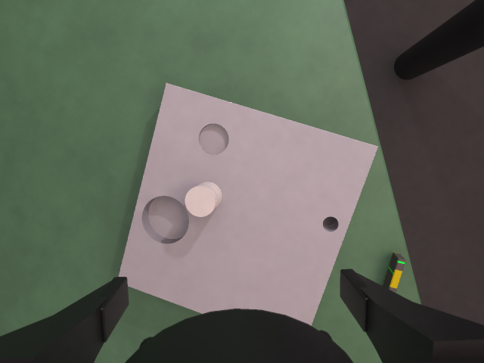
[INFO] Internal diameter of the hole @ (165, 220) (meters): 0.049
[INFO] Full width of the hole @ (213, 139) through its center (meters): 0.029
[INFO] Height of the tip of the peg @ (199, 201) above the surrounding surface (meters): 0.029
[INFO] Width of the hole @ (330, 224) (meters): 0.014
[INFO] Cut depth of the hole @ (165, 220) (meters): 0.015
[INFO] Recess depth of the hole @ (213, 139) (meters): 0.005
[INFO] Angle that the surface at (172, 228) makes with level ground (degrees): 0
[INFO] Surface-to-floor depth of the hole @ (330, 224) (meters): 0.022
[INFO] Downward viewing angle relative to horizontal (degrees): 78
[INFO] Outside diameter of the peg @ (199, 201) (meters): 0.027
